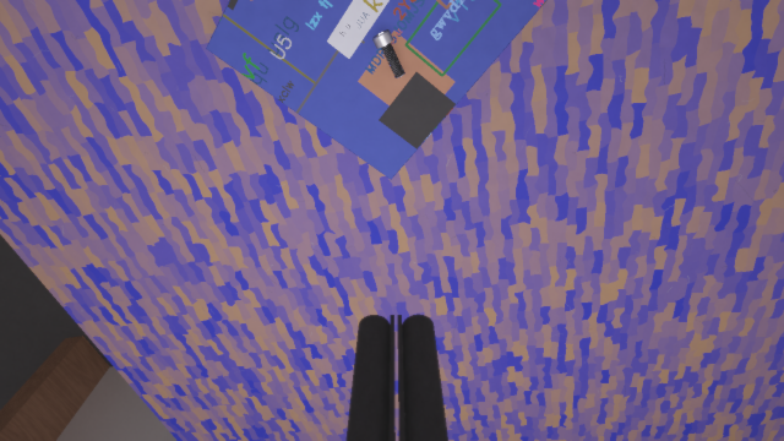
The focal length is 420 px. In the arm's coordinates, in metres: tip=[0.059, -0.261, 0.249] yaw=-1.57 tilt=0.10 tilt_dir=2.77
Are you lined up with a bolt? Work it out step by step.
Bolt: pixel (388, 52)
Where the gripper would land: (406, 69)
Error right in the picture ≈ -0.012 m
Error up in the picture ≈ 0.013 m
Picture right, in the arm's axes = (cos(yaw), sin(yaw)) = (cos(-1.57), sin(-1.57)) = (0.001, -1.000)
Picture up, in the arm's axes = (-sin(yaw), cos(yaw)) = (1.000, 0.001)
Move = error right × picture right + error up × picture up = -0.012 × (0.001, -1.000) + 0.013 × (1.000, 0.001) = (0.013, 0.012) m
Goal = tip + move = (0.059, -0.261) + (0.013, 0.012) = (0.072, -0.249) m
Distance to move = √(0.013² + 0.012²) = 0.018 m
Lined up (within 0.02 m)? 0.018 < 0.02, so yes
